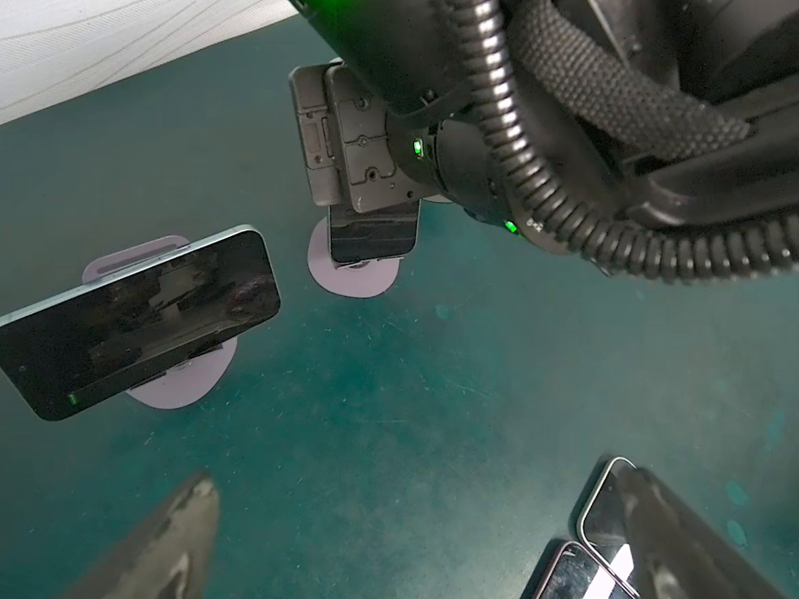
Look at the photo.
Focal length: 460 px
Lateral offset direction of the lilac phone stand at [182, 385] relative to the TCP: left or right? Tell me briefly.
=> To grasp the lilac phone stand at [182, 385], the jaws have to slide left.
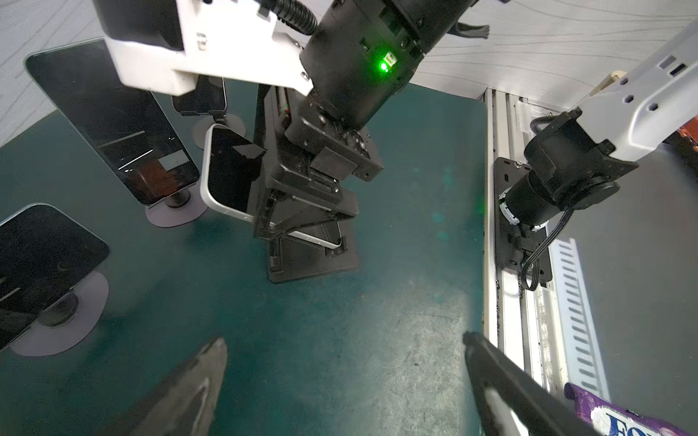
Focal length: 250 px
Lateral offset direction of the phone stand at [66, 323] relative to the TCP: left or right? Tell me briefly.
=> To grasp the phone stand at [66, 323], the jaws have to slide left.
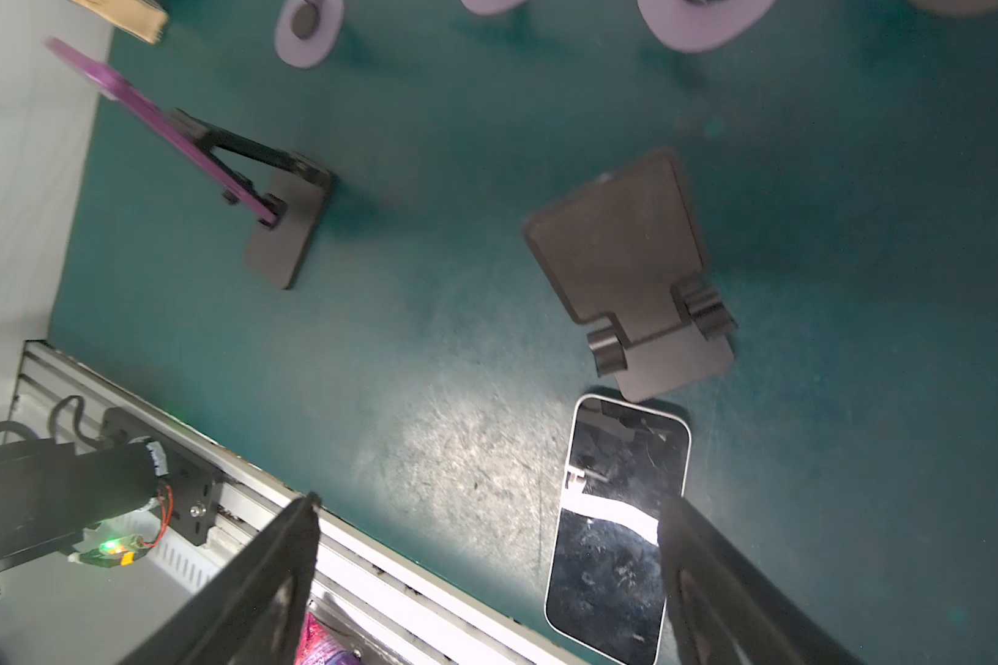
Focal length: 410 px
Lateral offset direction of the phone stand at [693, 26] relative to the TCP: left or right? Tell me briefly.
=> To grasp the phone stand at [693, 26], the jaws have to slide right.
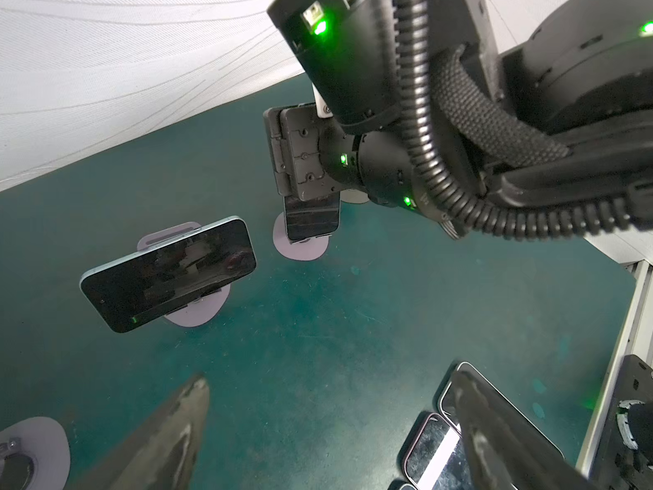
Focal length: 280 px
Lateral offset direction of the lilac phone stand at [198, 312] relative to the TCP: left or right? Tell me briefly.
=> To grasp the lilac phone stand at [198, 312], the jaws have to slide left.
